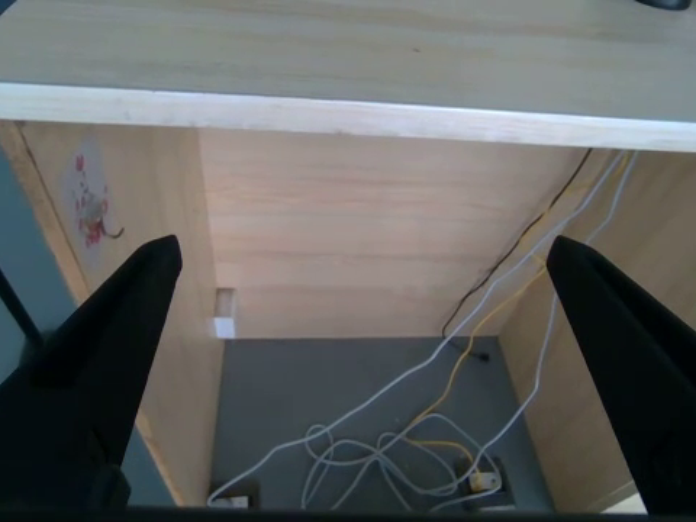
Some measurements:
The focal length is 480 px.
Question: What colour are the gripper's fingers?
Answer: Black

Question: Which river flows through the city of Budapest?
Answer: The Danube

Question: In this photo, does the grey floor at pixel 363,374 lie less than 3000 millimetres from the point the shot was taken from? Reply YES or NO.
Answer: YES

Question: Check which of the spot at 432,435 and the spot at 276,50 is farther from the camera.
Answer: spot at 432,435

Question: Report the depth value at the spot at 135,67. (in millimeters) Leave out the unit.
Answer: 206

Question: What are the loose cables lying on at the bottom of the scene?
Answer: A plain floor under a desk

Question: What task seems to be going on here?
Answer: Possibly tidying or handling cables

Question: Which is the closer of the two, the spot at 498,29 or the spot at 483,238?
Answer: spot at 498,29

